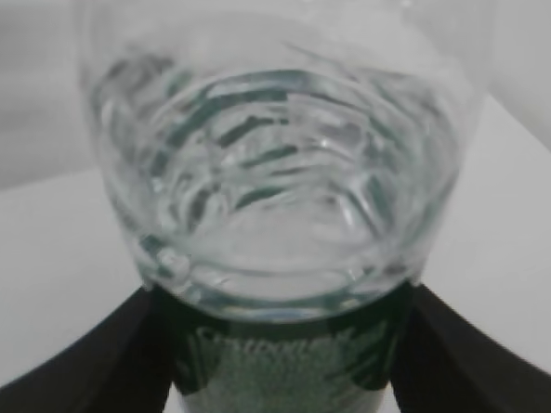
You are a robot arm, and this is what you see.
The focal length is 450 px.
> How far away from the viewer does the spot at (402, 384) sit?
0.105 m
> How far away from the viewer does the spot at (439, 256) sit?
0.288 m
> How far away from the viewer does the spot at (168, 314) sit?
0.107 m
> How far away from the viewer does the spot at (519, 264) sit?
0.299 m
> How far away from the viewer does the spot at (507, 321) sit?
0.271 m
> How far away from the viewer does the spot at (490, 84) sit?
0.405 m
